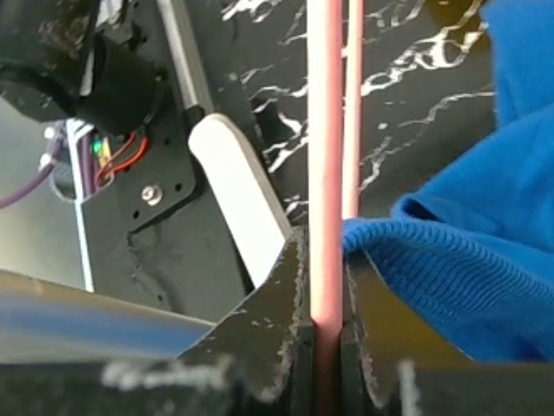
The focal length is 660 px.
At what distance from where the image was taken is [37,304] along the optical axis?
0.189 metres

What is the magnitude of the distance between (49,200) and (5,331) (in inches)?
15.15

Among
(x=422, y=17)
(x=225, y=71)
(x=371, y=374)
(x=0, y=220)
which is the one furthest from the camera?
(x=0, y=220)

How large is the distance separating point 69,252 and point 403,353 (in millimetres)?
466

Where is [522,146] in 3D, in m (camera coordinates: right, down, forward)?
(0.118, -0.029, 0.306)

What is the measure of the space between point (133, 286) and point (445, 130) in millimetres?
239

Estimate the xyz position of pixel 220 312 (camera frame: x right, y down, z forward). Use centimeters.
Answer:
(-3.4, 6.5, 42.0)

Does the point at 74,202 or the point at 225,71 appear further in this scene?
the point at 74,202

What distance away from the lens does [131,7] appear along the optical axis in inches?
21.53

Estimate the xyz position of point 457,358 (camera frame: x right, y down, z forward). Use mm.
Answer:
(22, 18, 80)

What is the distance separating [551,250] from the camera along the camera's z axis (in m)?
0.299

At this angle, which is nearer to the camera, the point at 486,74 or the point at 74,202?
the point at 486,74

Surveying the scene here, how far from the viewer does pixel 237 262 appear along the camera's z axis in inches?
16.69

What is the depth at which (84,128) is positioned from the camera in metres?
0.548

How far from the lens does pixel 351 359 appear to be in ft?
0.308

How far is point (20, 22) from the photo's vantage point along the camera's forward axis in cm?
38.9

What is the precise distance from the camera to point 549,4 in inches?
12.64

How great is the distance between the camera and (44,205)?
548 millimetres

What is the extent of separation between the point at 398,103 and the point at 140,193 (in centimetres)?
20.0

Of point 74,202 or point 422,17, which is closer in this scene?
point 422,17

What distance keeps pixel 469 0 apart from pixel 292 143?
141mm

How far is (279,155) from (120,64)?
0.129m

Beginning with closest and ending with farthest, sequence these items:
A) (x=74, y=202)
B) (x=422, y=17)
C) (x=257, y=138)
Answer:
(x=422, y=17) < (x=257, y=138) < (x=74, y=202)
